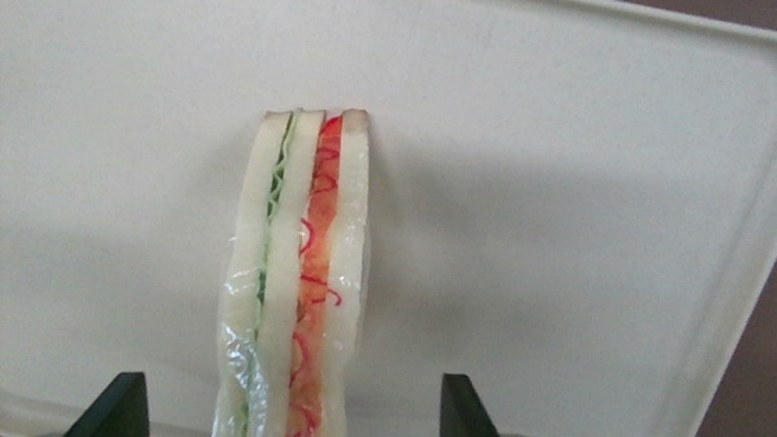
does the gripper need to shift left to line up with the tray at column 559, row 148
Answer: no
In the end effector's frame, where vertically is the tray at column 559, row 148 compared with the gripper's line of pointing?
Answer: up: 67 mm
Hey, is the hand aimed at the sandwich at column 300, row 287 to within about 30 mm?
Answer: yes
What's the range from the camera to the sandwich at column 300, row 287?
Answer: 196 mm
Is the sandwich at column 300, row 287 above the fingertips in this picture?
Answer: yes
